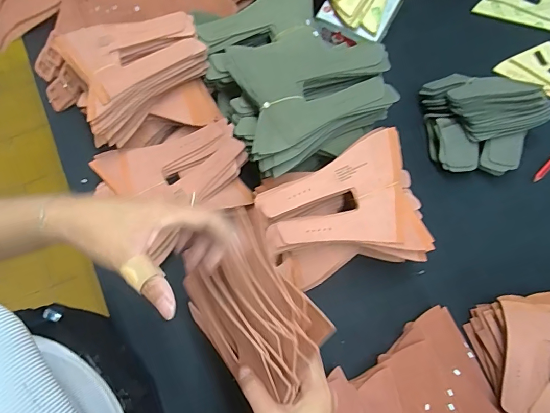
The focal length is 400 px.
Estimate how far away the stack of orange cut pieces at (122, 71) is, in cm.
59.8
